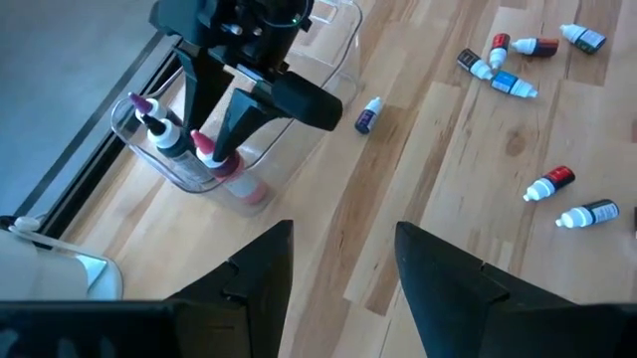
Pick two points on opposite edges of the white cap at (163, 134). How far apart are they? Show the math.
Physical size ≈ 2.7 cm
Opposite edges: (154, 144), (173, 125)
Size in the image = √((173 − 154)² + (144 − 125)²) = 27 px
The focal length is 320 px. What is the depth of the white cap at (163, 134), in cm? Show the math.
Distance = focal length × physical size / size in the image = 320 × 2.7 / 27 = 32.0 cm
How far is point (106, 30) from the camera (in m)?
2.059
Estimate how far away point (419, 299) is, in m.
0.088
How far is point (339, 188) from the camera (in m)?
0.366
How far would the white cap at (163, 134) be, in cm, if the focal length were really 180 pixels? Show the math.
Distance = focal length × physical size / size in the image = 180 × 2.7 / 27 = 18.0 cm
